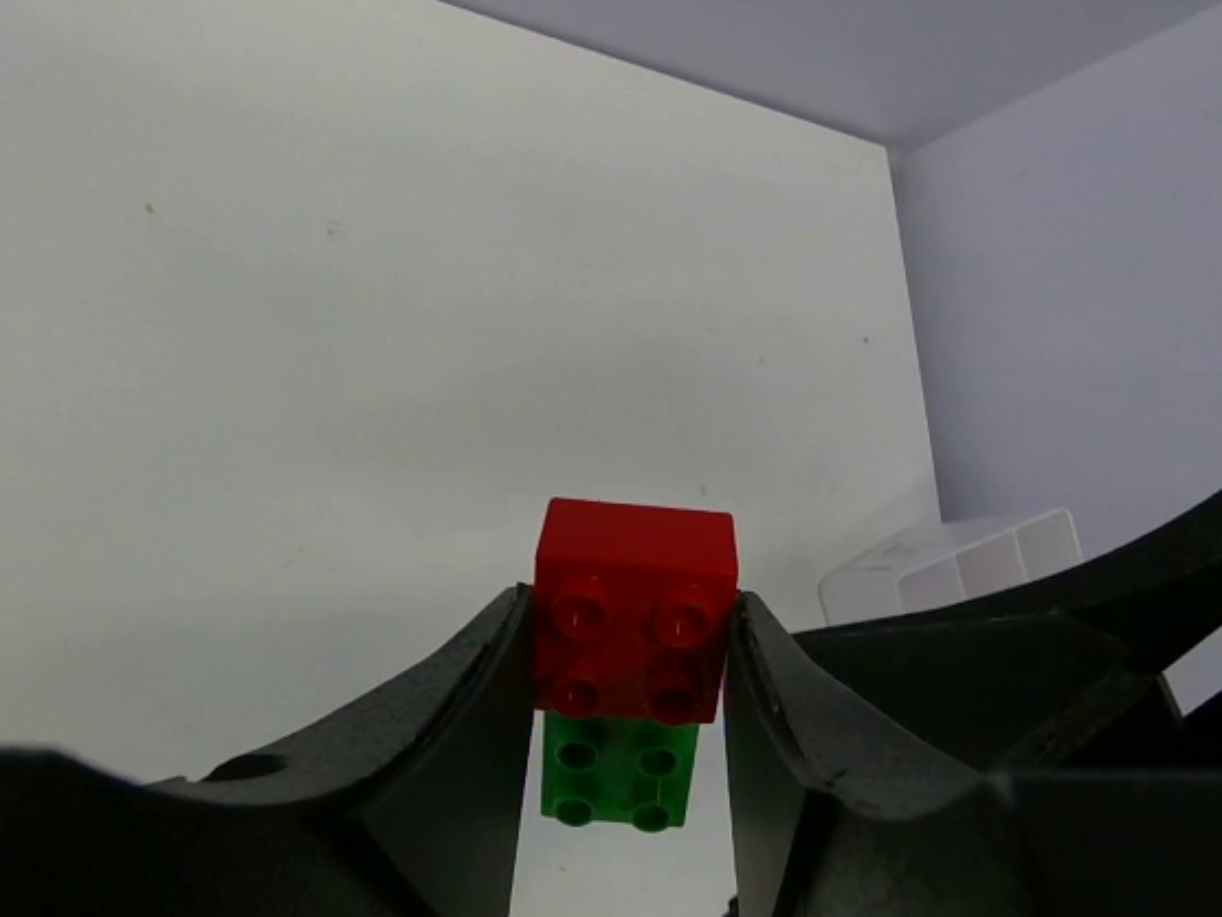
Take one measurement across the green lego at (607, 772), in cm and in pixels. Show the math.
Physical span ≈ 2.9 cm
Edges: (544, 767), (691, 780)
Span in pixels = √((691 − 544)² + (780 − 767)²) = 148 px
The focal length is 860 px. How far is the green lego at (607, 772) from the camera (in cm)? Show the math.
Depth = focal length × physical span ÷ span in pixels = 860 × 2.9 ÷ 148 = 16.9 cm
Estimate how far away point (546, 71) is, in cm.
53.5
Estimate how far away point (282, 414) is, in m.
0.41
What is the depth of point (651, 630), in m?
0.14
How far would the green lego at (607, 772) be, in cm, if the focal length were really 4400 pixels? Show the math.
Depth = focal length × physical span ÷ span in pixels = 4400 × 2.9 ÷ 148 = 86.2 cm
